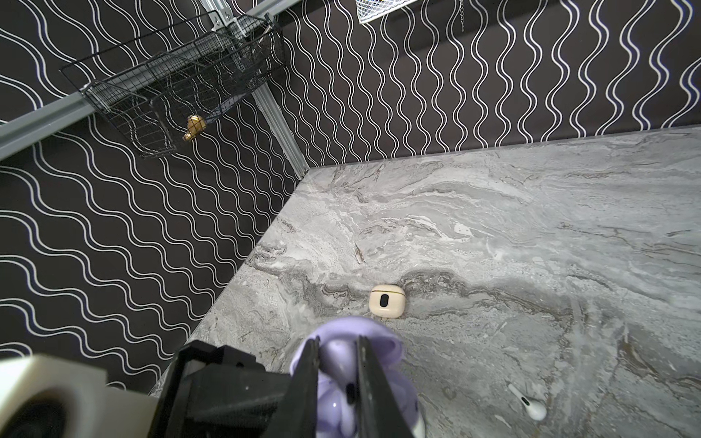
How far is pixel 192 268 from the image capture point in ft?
1.830

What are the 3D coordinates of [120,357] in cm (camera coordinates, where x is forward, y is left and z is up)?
(45.1, 39.9, -25.1)

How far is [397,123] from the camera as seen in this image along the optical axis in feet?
2.061

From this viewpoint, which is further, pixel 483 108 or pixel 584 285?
pixel 483 108

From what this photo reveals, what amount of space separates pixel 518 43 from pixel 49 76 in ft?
2.549

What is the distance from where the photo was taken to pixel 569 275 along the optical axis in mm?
312

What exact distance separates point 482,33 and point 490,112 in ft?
0.482

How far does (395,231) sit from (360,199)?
0.142 metres

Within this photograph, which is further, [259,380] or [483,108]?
[483,108]

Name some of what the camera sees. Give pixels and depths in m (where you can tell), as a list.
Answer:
- lavender earbud (338, 362): 0.078 m
- shut cream charging case (387, 301): 0.356 m
- white earbud (528, 405): 0.238 m
- open case (398, 382)

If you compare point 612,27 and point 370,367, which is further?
point 612,27

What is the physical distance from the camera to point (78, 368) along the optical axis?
0.243 ft

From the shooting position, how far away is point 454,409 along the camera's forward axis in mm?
266

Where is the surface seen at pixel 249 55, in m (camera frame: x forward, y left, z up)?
(0.583, 0.210, 0.351)

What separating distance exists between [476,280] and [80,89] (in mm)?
687

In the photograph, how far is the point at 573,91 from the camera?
449 mm

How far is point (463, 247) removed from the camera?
0.396 m

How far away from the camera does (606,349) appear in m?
0.253
